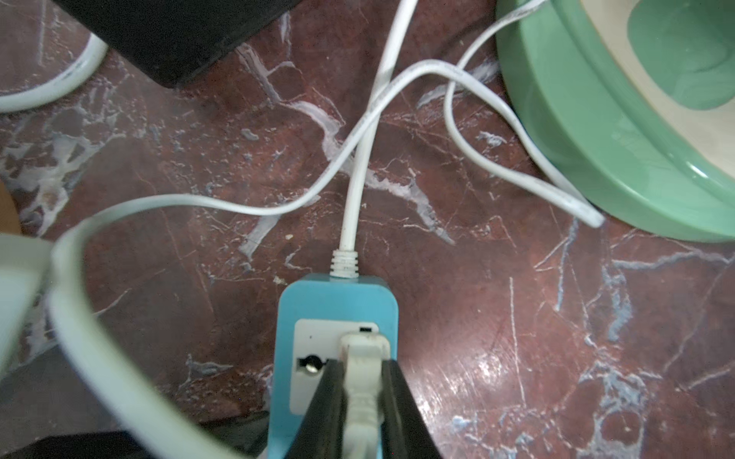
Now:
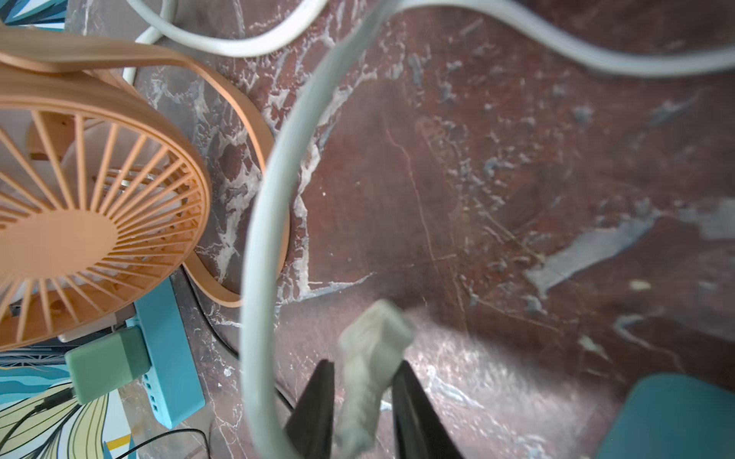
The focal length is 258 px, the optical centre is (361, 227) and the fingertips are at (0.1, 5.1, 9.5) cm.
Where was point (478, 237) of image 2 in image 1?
[208, 233]
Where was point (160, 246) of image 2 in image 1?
out of view
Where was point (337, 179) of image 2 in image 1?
[87, 214]
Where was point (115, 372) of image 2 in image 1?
out of view
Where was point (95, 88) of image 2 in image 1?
out of view
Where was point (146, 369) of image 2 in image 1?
out of view
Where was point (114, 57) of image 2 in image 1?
out of view
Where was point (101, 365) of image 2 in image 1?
out of view
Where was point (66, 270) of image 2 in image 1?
out of view
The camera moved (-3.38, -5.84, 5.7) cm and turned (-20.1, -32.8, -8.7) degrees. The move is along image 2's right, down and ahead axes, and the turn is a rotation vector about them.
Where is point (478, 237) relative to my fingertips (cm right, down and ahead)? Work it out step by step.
In image 1: (208, 233)
Lens distortion: small
Without the rotation = (208, 233) rotated by (20.1, 32.8, 8.7) degrees = (375, 132)
Parallax in y = 132 - 237 = -105 px
Pixels from centre = 132 - 227 = -95 px
Depth = (focal length * move down - pixels from centre * move ahead) / parallax = (258 * (-5.84) - (-95) * 5.7) / (-105) = (-1506.72 - (-541.5)) / (-105) = -965.22 / (-105) = 9.2 cm
Right of the camera = (x - centre x) * depth / focal length = (478 - 361) * 9.2 / 258 = 4.2 cm
Down from the camera = (y - centre y) * depth / focal length = (237 - 227) * 9.2 / 258 = 0.4 cm
From the fingertips = (right, down, depth) - fingertips = (4.2, 0.4, 9.2) - (0.1, 5.1, 9.5) = (4.1, -4.7, -0.3) cm
Would the fingertips close on that exact spot? no
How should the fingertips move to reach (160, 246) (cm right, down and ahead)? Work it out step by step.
In image 1: out of view, so can't triangulate
Depth by eye ≈ 15.4 cm
Right of the camera = (x - centre x) * depth / focal length = (160 - 361) * 15.4 / 258 = -12.0 cm
Down from the camera = (y - centre y) * depth / focal length = (246 - 227) * 15.4 / 258 = 1.1 cm
From the fingertips = (right, down, depth) - fingertips = (-12.0, 1.1, 15.4) - (0.1, 5.1, 9.5) = (-12.1, -4.0, 5.9) cm
Would the fingertips close on that exact spot? no
